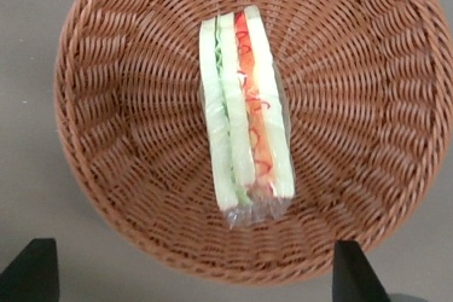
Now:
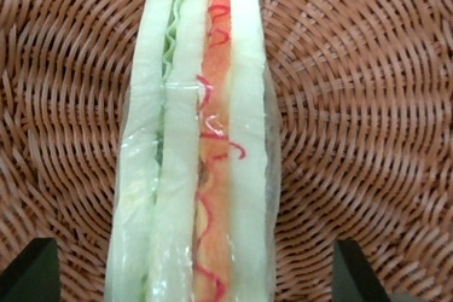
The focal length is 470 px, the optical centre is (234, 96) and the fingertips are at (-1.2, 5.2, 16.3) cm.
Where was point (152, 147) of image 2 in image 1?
[221, 109]
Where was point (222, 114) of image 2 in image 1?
[255, 87]
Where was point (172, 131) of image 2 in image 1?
[230, 99]
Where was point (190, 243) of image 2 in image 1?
[250, 150]
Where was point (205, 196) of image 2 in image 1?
[254, 127]
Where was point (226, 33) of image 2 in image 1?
[248, 46]
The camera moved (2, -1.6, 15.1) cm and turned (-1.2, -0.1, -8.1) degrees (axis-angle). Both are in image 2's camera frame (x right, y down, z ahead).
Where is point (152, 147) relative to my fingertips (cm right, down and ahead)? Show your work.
In image 1: (221, 109)
Lens distortion: small
With the camera's turn undone = (221, 109) rotated by (1.2, 0.1, 8.1) degrees = (221, 97)
Disparity in x = 221 − 152 = 69 px
Pixels from centre = 221 − 234 = -13 px
Depth = (focal length × move right − pixels from centre × move ahead) / disparity = (470 × 2 − (-13) × 15.1) / 69 = (940 − (-196.3)) / 69 = 1136.3 / 69 = 16.5 cm
Right of the camera = (x − centre x) × depth / focal length = (152 − 234) × 16.5 / 470 = -2.9 cm
Down from the camera = (y − centre y) × depth / focal length = (147 − 96) × 16.5 / 470 = 1.8 cm
From the fingertips = (right, down, depth) − fingertips = (-2.9, 1.8, 16.5) − (-1.2, 5.2, 16.3) = (-1.7, -3.4, 0.2) cm
Between the fingers? no
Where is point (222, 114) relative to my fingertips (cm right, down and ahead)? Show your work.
In image 1: (255, 87)
Lens distortion: small
With the camera's turn undone = (255, 87) rotated by (1.2, 0.1, 8.1) degrees = (258, 80)
Disparity in x = 258 − 222 = 36 px
Pixels from centre = 258 − 234 = 24 px
Depth = (focal length × move right − pixels from centre × move ahead) / disparity = (470 × 2 − 24 × 15.1) / 36 = (940 − 362.4) / 36 = 577.6 / 36 = 16.0 cm
Right of the camera = (x − centre x) × depth / focal length = (222 − 234) × 16.0 / 470 = -0.4 cm
Down from the camera = (y − centre y) × depth / focal length = (114 − 96) × 16.0 / 470 = 0.6 cm
From the fingertips = (right, down, depth) − fingertips = (-0.4, 0.6, 16.0) − (-1.2, 5.2, 16.3) = (0.8, -4.6, -0.3) cm
Between the fingers? no
